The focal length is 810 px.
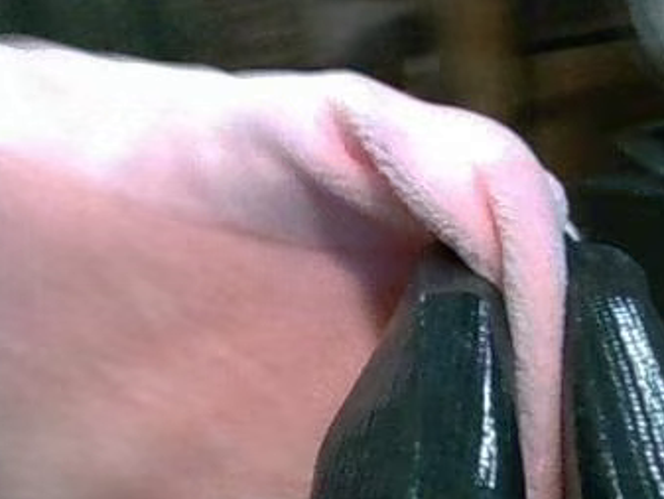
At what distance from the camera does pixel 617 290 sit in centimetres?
7.1

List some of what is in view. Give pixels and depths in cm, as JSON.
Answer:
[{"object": "pink pillow", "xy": [105, 310], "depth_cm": 13.4}]

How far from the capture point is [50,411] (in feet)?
0.456

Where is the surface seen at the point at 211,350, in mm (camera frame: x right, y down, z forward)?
(-17, 14, 120)

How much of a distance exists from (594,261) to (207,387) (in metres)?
0.064

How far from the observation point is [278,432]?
11.3cm

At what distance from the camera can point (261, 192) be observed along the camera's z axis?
4.52 inches

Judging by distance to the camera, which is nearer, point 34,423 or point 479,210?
point 479,210

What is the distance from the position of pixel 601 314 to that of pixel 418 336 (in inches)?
0.64

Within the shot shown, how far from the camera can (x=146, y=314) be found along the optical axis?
5.06 inches

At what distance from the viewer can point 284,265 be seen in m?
0.115

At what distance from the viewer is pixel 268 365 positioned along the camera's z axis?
115mm

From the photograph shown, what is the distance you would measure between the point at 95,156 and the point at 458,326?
91mm

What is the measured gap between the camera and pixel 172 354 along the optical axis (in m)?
0.124

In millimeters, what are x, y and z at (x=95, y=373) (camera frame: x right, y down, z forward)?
(-36, 19, 134)

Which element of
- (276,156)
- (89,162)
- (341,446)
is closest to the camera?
(341,446)

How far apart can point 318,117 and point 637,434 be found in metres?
0.061

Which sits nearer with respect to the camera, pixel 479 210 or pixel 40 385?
pixel 479 210
